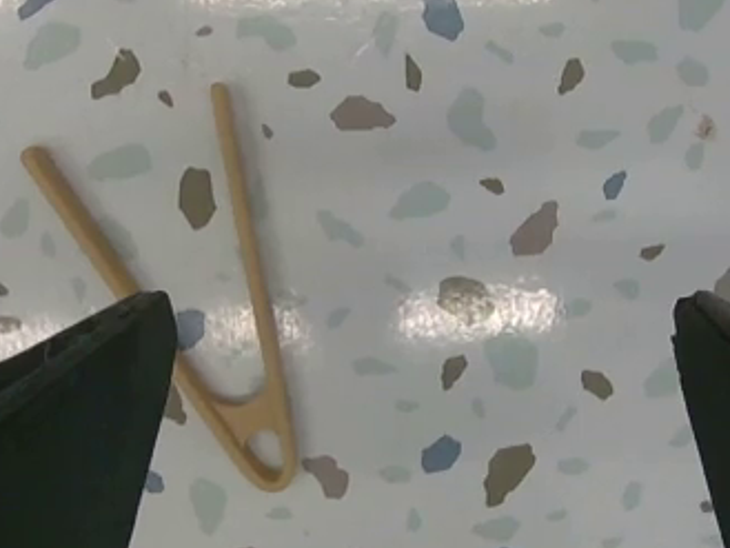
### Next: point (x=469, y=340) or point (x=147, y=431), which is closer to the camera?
point (x=147, y=431)

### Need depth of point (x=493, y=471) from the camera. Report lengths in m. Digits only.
0.322

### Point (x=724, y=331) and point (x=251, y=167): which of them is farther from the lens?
point (x=251, y=167)

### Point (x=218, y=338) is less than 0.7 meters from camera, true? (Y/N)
Y.

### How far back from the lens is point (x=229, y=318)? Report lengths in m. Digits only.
0.307

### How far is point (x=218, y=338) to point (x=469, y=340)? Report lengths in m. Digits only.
0.087

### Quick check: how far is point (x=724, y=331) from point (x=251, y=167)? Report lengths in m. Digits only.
0.197

